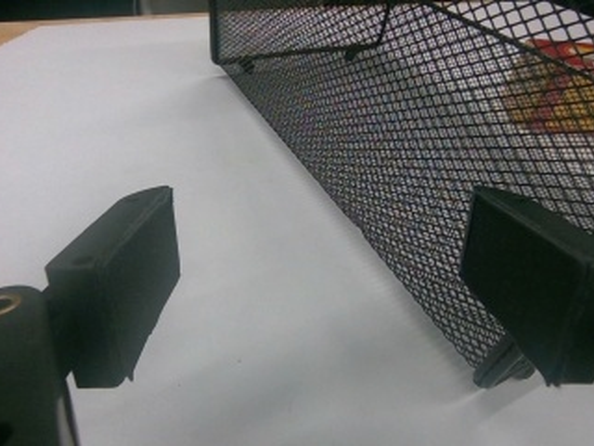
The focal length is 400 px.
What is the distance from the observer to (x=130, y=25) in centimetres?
41.6

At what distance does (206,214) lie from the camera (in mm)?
217

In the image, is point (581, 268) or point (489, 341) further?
point (489, 341)

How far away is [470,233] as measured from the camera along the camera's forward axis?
10.4cm

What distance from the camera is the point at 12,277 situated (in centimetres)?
17.4

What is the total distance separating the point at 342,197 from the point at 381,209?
0.023 meters

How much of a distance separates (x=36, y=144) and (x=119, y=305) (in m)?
0.224

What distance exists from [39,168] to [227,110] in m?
0.131

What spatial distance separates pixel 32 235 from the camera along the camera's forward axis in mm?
192

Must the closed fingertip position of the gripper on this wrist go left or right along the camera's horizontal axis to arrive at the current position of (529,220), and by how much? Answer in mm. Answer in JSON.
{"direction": "right", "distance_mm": 46}

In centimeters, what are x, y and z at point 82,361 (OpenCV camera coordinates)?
(-3.9, 2.5, 7.3)

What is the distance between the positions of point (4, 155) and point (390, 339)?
239 mm

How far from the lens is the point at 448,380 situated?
0.160 m

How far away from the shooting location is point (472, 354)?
16.5cm

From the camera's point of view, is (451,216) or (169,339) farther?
(451,216)

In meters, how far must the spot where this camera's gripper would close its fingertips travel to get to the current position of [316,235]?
0.107

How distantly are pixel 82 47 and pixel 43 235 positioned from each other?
244 millimetres

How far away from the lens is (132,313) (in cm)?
7.9

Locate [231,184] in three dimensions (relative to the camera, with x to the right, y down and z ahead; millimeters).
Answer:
(-39, -22, 238)

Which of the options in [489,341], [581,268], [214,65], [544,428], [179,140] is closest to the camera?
[581,268]

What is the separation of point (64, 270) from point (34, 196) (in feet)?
0.580

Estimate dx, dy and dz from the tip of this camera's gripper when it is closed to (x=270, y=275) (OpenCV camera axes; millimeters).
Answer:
(-17, 29, 82)

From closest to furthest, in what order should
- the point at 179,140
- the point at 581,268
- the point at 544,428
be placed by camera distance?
1. the point at 581,268
2. the point at 544,428
3. the point at 179,140

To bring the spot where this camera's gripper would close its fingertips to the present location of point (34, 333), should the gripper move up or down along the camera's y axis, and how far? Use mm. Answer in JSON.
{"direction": "down", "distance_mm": 21}

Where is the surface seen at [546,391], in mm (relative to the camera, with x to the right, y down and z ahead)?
(101, 68, 162)

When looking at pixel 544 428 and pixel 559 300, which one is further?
pixel 544 428

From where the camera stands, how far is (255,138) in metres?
0.279
